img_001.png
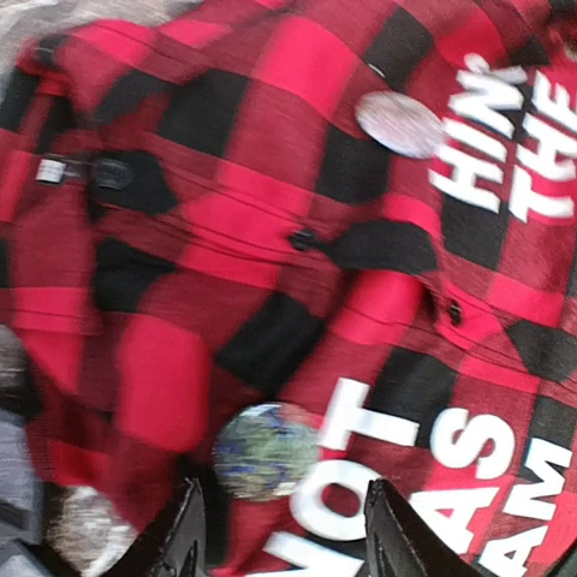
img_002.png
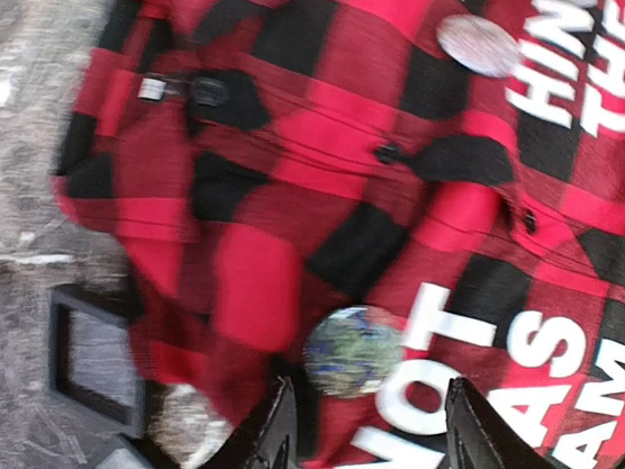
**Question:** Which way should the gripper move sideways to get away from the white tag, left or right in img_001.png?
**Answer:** Right

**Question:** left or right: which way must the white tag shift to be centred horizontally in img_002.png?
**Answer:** Right

